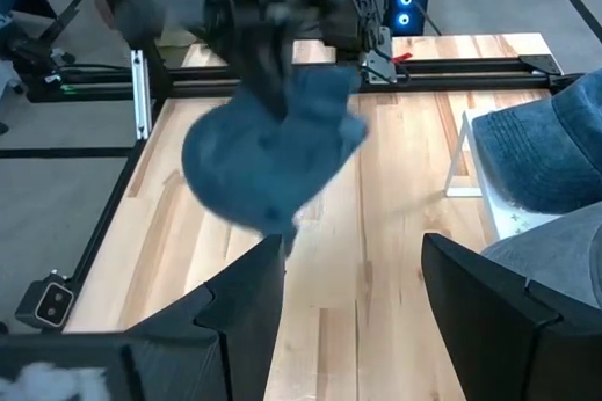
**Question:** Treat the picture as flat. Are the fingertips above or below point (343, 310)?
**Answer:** above

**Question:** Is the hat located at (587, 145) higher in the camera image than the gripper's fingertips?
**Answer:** yes

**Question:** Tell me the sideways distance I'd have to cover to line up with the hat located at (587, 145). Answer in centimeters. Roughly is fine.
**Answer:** right by 22 cm

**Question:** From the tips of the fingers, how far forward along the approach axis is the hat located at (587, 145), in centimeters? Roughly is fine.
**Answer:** about 23 cm

